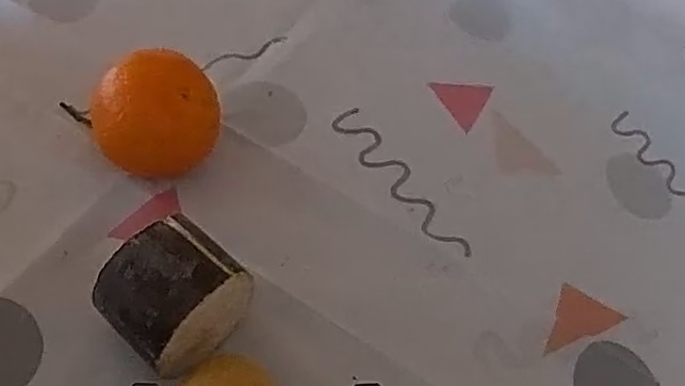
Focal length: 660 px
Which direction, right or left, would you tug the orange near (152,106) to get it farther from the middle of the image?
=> Left.
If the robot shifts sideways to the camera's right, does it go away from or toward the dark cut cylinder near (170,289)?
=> Away from.
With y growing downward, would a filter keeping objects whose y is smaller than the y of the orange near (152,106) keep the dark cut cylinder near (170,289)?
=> No.
